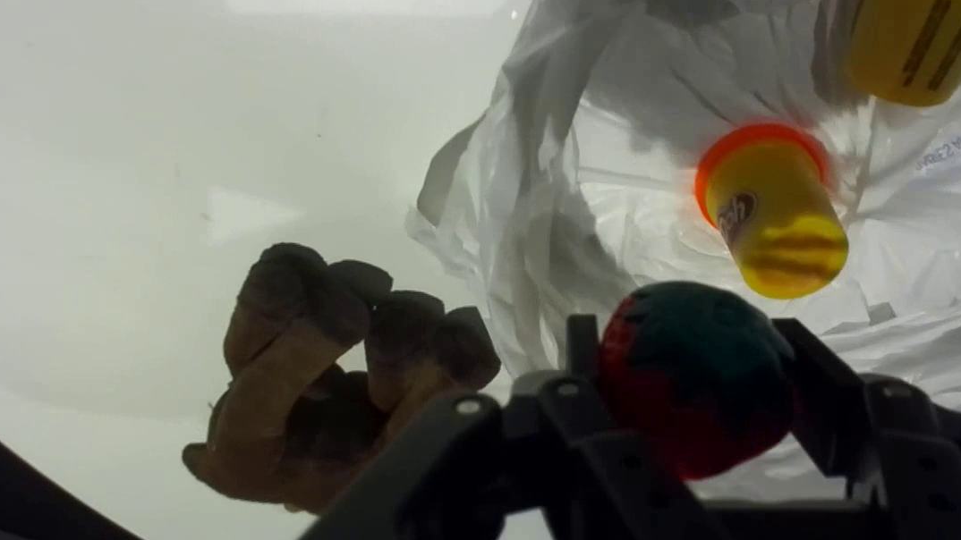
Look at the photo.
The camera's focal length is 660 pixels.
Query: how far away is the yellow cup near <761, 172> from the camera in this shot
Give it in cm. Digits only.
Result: 24.4
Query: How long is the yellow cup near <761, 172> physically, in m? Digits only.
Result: 0.069
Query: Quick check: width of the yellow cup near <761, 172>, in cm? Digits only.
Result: 4.1
